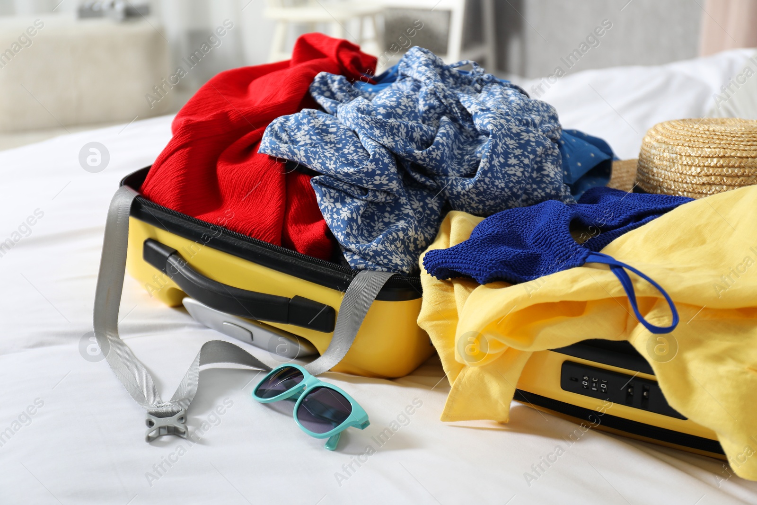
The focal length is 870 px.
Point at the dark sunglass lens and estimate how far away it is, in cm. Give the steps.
Pixel: (323, 410)
Edges: (297, 416), (349, 403)
Size in the image = sqrt((349 - 297)^2 + (416 - 403)^2) = 54 px
Actual size: about 5.5 cm
Distance from the camera = focal length * actual size / size in the image = 870 * 5.5 / 54 = 88.6 cm
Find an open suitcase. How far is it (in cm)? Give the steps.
Pixel: (384, 326)
Edges: (130, 240), (716, 440)
Size in the image = sqrt((716 - 130)^2 + (440 - 240)^2) = 619 px
Actual size: about 69.8 cm
Distance from the camera = focal length * actual size / size in the image = 870 * 69.8 / 619 = 98.1 cm
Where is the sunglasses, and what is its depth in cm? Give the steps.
Pixel: (312, 402)
Edges: (263, 378), (364, 428)
Size in the image = sqrt((364 - 263)^2 + (428 - 378)^2) = 113 px
Actual size: about 11.7 cm
Distance from the camera = focal length * actual size / size in the image = 870 * 11.7 / 113 = 90.1 cm
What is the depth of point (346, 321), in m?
0.95
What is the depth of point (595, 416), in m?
0.89
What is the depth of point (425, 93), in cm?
109.7
